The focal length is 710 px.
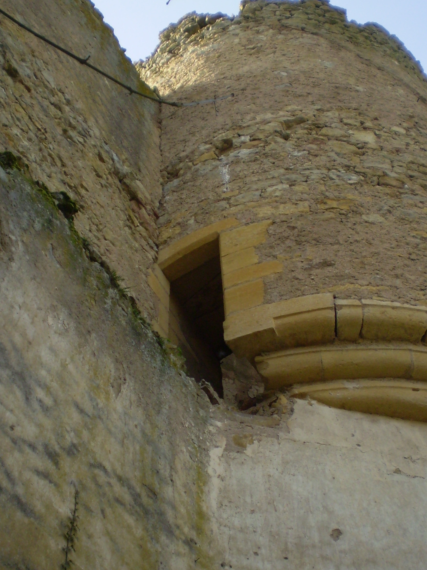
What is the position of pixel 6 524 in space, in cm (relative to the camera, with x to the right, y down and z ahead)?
(-53, 61, 181)

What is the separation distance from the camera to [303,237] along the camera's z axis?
436 centimetres

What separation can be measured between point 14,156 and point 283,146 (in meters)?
2.99

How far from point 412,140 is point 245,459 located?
3303 mm

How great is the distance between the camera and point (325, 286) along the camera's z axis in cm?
397

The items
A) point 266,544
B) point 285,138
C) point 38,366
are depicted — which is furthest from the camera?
point 285,138

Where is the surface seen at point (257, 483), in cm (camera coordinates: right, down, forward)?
(19, 87, 308)

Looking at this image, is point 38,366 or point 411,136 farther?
point 411,136

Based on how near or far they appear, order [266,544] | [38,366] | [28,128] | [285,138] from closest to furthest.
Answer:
1. [38,366]
2. [266,544]
3. [28,128]
4. [285,138]

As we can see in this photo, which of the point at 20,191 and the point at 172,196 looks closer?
the point at 20,191

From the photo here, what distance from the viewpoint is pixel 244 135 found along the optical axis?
547cm

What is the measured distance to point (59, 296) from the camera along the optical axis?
2502mm

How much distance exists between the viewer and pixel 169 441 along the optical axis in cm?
287

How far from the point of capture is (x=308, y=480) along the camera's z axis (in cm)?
311

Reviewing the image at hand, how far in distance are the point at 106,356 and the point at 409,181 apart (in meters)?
3.05

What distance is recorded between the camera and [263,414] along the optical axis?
3614 mm

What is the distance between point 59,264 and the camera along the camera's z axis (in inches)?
101

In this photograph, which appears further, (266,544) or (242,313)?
(242,313)

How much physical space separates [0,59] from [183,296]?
1.99m

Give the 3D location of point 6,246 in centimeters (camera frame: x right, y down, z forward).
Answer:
(-66, -12, 228)

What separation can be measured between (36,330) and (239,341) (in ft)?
5.77

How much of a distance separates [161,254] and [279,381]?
5.21ft

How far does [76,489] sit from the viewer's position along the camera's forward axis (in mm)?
2160
